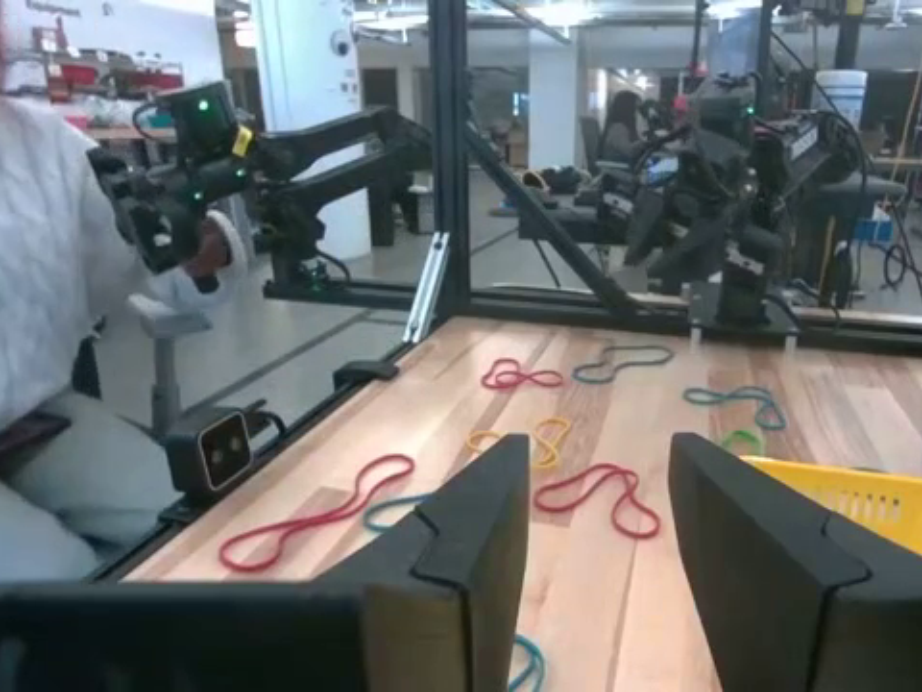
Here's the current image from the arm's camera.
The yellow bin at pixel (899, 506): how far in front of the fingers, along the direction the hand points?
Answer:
approx. 19.8cm
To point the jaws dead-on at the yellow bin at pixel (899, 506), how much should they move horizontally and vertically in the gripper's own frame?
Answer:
right: 18.7cm, down: 14.6cm
